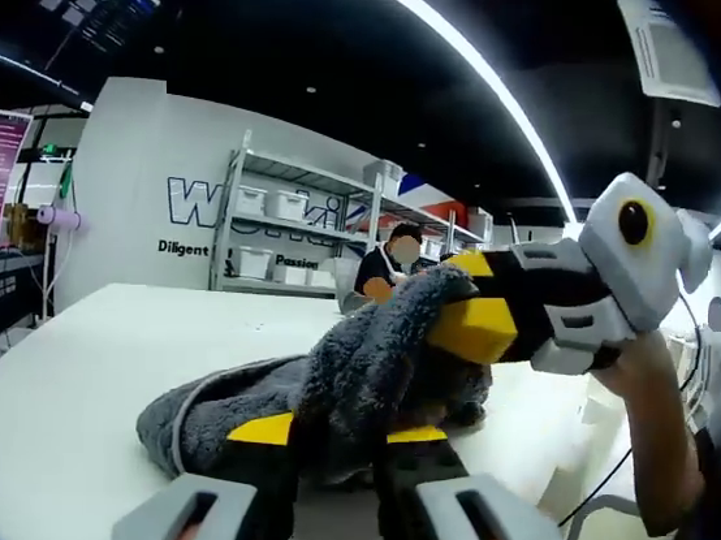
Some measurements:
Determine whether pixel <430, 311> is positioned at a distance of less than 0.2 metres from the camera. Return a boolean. True
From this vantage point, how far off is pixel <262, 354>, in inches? 17
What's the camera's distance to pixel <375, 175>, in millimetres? 3154
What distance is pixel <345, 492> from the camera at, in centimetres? 15
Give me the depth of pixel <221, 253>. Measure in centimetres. 201
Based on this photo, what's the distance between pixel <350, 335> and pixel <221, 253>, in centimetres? 221
